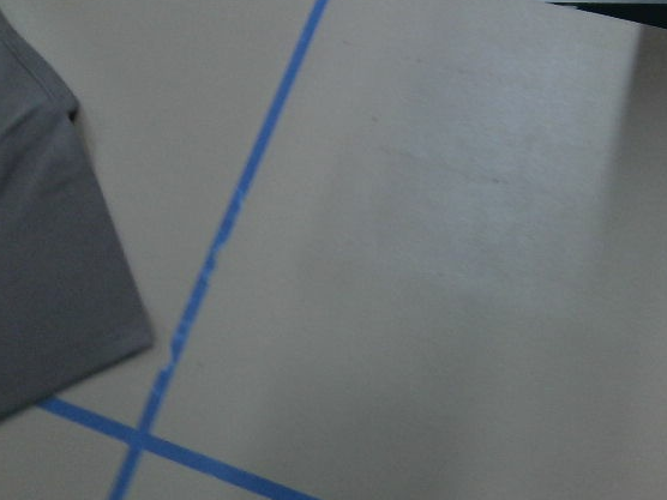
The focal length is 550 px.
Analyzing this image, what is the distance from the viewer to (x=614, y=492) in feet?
1.07

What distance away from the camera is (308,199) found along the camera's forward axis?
0.41m

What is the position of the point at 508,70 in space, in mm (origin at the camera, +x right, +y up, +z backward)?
(134, 138, -420)

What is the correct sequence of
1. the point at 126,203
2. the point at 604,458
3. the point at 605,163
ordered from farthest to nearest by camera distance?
the point at 126,203, the point at 605,163, the point at 604,458

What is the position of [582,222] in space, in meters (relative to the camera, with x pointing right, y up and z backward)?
(0.173, 0.019, -0.379)

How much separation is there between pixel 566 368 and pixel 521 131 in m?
0.17

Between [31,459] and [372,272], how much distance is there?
0.839 feet

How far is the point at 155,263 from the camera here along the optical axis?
1.321 ft

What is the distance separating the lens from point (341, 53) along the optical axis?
439mm

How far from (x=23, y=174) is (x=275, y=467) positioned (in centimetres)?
29.2

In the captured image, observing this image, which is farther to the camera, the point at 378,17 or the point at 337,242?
the point at 378,17

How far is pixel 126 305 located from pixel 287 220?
12.7 centimetres

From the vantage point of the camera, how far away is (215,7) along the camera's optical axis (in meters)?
0.46

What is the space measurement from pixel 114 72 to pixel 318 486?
35.3cm

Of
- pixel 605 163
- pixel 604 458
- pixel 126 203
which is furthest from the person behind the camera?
pixel 126 203

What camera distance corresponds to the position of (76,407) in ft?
1.24

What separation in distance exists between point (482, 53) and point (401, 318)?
0.22 meters

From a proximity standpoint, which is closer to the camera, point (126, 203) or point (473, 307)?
point (473, 307)

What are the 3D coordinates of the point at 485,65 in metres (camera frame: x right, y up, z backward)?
(0.117, 0.143, -0.423)

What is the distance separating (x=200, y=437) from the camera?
1.190ft

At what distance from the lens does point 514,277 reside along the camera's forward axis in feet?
1.22

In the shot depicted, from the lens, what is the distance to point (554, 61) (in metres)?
0.42
